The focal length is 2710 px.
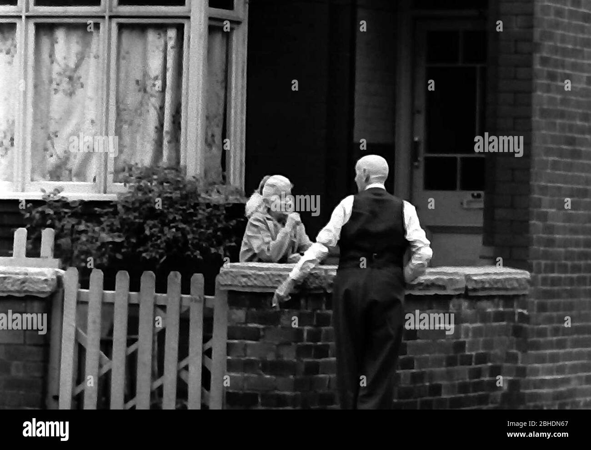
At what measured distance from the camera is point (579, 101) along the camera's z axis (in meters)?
20.4

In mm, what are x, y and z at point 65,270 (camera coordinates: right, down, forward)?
(-1636, 324, 19281)

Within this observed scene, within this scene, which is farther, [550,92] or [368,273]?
[550,92]

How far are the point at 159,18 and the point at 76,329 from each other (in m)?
4.18

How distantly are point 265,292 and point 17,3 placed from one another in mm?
5144

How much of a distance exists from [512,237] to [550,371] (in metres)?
1.04

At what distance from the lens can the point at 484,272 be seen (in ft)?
62.2

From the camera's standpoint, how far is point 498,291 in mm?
19219

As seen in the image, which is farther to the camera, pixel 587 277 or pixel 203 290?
pixel 587 277

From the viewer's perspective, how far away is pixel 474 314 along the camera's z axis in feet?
62.3

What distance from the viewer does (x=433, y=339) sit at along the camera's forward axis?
18.3 m

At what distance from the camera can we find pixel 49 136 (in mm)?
21094

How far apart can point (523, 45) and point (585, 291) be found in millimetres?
2023

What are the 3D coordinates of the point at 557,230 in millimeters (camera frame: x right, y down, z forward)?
(1939, 44, 20031)

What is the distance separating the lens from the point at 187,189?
2008 cm

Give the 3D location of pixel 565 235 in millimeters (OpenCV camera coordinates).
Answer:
(2013, 78, 20172)

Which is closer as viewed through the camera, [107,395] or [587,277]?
[107,395]

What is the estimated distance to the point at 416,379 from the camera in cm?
1806

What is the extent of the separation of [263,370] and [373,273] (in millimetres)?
1464

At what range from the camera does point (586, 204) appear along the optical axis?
20.5m

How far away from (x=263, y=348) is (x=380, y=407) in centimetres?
126
